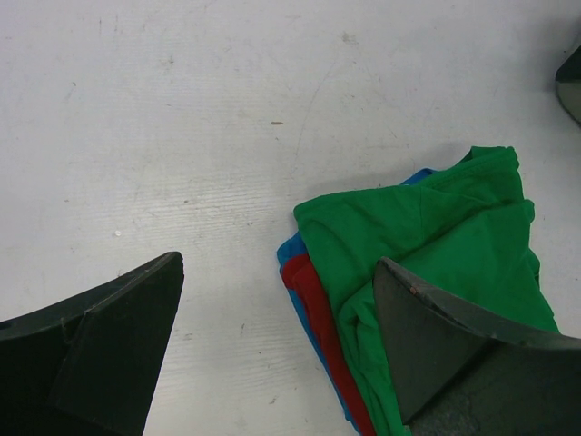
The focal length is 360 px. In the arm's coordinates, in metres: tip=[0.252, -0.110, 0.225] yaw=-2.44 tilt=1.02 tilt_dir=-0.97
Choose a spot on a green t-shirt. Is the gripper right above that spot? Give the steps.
Green t-shirt: pixel (455, 227)
Going straight down, the gripper lands at: (250, 266)
Offset right in the image ≈ 0.170 m
Offset up in the image ≈ 0.034 m
Image right, in the arm's axes = (cos(yaw), sin(yaw)) = (cos(-2.44), sin(-2.44)) = (-0.764, -0.645)
Image up, in the arm's axes = (-sin(yaw), cos(yaw)) = (0.645, -0.764)
Move = offset right · image right + offset up · image up = 0.170 · (-0.764, -0.645) + 0.034 · (0.645, -0.764) = (-0.108, -0.136) m
Goal = tip + move = (0.252, -0.110) + (-0.108, -0.136) = (0.144, -0.246) m
Length of the move = √((-0.108)² + (-0.136)²) = 0.174 m
Lined up (within 0.02 m)? 0.174 ≥ 0.02, so no
